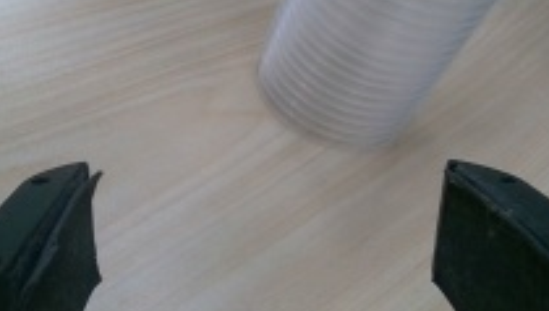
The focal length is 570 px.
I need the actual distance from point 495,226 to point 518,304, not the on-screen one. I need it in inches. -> 0.5 inches
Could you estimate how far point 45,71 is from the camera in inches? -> 8.3 inches
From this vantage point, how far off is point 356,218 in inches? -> 8.5 inches
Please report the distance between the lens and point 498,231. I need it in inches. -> 3.4 inches
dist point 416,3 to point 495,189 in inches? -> 4.3 inches
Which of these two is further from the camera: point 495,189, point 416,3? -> point 416,3
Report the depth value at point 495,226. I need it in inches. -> 3.5 inches
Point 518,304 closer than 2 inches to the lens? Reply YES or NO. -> NO
